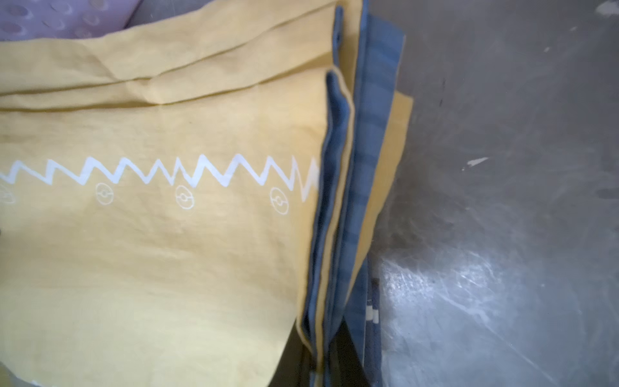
<question>camera to the spot at <432, 75> distance pls
In centimetres, please. Answer in JSON.</question>
<answer>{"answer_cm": 10.9}</answer>
<question>Which sits closer to the camera, the spot at <134, 257> or the spot at <260, 117>, in this frame? Answer in JSON.</question>
<answer>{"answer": "spot at <260, 117>"}</answer>
<question>Estimate the camera's range to the spot at <118, 175>. In centimetres, please. Answer in JSON.</question>
<answer>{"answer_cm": 11.2}</answer>
<question>How far away from the viewer does the spot at <324, 282> sit in centimetres? Answer in JSON.</question>
<answer>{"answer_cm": 8.3}</answer>
<question>What depth does the camera see the spot at <436, 73> at in centimetres? Answer in JSON.</question>
<answer>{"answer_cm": 10.9}</answer>
<question>What's the distance between the spot at <558, 297> and the spot at <432, 75> in centimetres? Answer in JSON.</question>
<answer>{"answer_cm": 11.7}</answer>
<question>How far does the spot at <558, 297> lie from the point of view of this shot in centimetres? Answer in JSON.</question>
<answer>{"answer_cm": 10.3}</answer>
